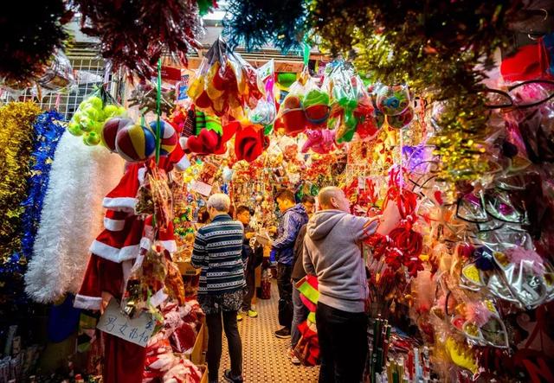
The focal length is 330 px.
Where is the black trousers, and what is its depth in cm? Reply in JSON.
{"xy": [285, 295], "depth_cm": 352.9}
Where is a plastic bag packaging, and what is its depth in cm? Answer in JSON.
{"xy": [225, 83], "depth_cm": 169.0}
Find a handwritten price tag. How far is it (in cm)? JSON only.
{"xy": [126, 325], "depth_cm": 153.8}
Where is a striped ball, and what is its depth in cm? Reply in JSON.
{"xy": [135, 143], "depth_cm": 141.0}
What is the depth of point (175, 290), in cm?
165.5
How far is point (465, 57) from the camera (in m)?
1.006
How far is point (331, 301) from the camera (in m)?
1.958
